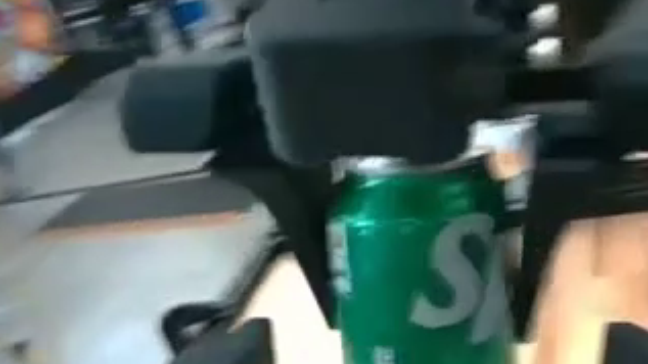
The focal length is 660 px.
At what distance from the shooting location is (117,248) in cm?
310.7

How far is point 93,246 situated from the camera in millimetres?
3228

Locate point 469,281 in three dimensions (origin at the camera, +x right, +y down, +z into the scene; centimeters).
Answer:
(4.6, 3.1, 20.3)

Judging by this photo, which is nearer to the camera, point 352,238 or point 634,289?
point 352,238

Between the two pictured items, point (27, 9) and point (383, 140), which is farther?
point (27, 9)

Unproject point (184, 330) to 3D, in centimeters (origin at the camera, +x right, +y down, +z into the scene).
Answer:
(-14.2, 15.3, 68.6)

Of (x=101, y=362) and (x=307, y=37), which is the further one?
(x=101, y=362)

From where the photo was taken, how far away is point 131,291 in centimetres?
271.2

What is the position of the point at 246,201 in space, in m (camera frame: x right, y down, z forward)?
(-0.350, 0.094, 3.095)

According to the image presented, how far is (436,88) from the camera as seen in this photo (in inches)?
5.48

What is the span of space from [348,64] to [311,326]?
524 mm

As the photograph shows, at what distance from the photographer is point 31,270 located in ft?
10.53

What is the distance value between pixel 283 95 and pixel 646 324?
44.3 cm

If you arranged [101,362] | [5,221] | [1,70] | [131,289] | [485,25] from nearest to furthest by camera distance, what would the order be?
1. [485,25]
2. [101,362]
3. [131,289]
4. [5,221]
5. [1,70]

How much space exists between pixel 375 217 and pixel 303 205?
0.03 m

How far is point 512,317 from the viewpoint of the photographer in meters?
0.22

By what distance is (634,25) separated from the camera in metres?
0.87

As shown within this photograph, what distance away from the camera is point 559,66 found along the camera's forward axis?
0.647 ft

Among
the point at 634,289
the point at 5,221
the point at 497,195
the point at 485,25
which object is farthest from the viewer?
the point at 5,221

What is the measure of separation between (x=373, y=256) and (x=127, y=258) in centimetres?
293.4

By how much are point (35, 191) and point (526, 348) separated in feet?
13.65

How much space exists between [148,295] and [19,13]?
3313mm

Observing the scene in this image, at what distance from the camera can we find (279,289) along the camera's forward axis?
71.9cm
